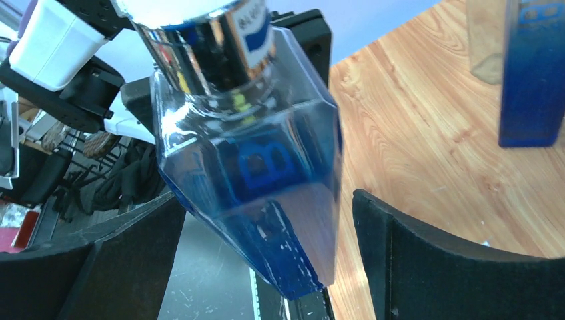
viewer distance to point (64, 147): 247.0 cm
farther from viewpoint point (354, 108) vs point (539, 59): Point (354, 108)
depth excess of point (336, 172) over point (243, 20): 3.0 cm
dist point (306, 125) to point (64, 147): 303.9 cm
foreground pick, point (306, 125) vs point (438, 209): Point (306, 125)
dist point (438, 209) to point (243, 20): 43.4 cm
